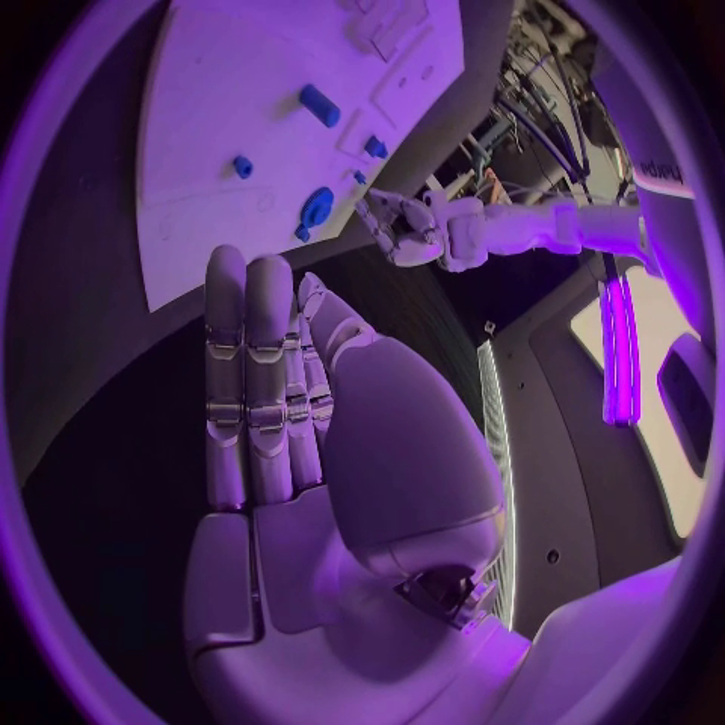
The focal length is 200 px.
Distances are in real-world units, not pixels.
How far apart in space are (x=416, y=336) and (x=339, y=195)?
131.1cm

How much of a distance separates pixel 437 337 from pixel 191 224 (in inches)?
74.56

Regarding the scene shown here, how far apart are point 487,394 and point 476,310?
1.038 metres

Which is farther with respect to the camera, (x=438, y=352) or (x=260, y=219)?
(x=438, y=352)

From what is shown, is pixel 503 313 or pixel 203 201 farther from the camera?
pixel 503 313

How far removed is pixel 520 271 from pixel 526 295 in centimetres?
32.3

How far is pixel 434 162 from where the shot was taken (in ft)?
1.674

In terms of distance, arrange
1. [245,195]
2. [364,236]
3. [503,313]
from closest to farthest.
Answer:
[245,195] < [364,236] < [503,313]

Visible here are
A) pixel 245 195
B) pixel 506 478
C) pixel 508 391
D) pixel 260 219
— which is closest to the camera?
pixel 245 195

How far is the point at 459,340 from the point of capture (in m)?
2.272

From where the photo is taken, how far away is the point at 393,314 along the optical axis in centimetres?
140.7

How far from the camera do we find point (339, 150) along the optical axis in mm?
212

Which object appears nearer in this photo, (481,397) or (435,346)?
(435,346)

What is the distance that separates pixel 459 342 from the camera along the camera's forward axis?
88.51 inches

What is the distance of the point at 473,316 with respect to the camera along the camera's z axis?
8.672 feet

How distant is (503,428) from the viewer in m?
1.716

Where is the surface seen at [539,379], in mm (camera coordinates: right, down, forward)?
(1964, 155, 1656)

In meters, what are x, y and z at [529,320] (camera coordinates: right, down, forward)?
(2.470, -0.473, 2.273)

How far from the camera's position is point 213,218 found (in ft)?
0.495

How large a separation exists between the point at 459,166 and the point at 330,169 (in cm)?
165.6

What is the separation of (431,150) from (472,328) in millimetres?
2734

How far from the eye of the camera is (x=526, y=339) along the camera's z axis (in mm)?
2140

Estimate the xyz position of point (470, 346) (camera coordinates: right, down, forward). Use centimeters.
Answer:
(154.1, -16.8, 251.6)
